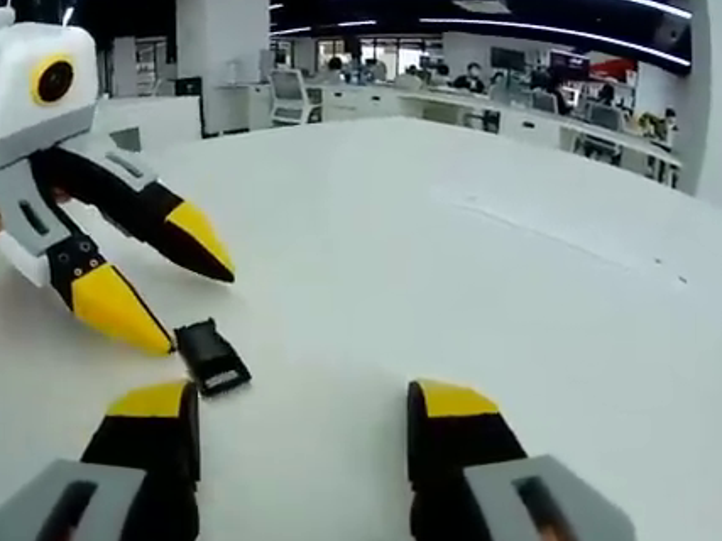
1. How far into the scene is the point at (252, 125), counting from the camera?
Roughly 352.7 cm.
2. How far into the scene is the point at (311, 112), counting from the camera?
Roughly 296.7 cm.
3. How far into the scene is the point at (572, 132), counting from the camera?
Roughly 184.3 cm.
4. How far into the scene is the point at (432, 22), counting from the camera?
Roughly 474.0 cm.
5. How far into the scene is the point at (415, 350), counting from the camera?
Roughly 15.0 cm.
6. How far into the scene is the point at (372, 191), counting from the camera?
Roughly 33.3 cm.
